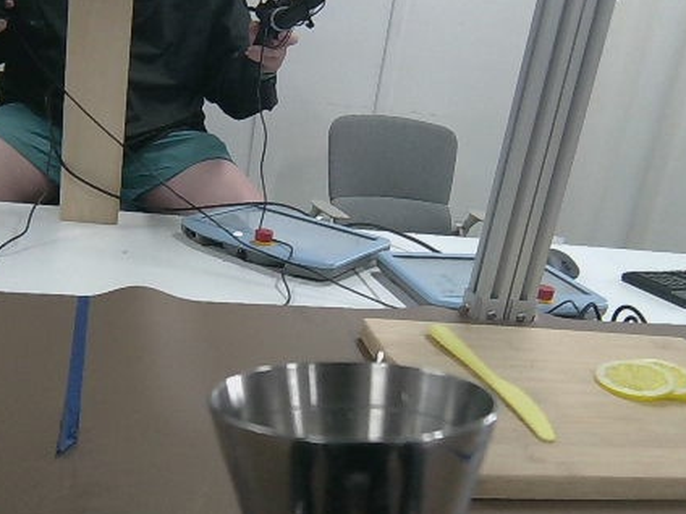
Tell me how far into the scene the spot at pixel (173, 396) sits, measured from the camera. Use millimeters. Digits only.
508
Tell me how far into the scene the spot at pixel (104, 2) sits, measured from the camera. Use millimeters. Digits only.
1134
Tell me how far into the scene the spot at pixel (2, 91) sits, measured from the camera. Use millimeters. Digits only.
1559
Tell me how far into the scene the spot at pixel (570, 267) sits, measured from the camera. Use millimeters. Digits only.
1333
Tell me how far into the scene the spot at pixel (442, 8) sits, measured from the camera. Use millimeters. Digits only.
2643
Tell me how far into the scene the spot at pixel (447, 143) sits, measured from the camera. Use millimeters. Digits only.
2385
